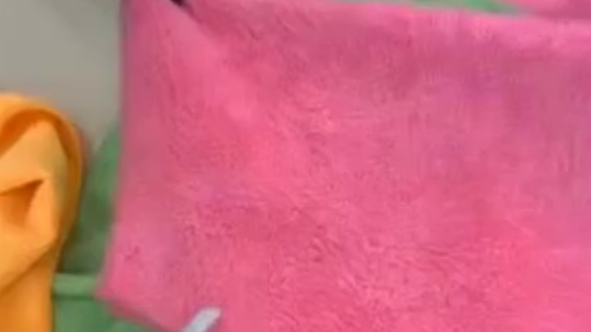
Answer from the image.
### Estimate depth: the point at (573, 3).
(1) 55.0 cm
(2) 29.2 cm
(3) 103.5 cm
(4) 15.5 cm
2

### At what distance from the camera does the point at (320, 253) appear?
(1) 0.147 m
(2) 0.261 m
2

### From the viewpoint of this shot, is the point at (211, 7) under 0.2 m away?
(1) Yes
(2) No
2

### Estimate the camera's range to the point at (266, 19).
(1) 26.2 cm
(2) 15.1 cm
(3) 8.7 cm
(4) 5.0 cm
1

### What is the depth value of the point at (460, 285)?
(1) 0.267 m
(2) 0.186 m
1

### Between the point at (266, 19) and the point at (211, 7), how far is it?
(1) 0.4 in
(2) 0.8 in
2

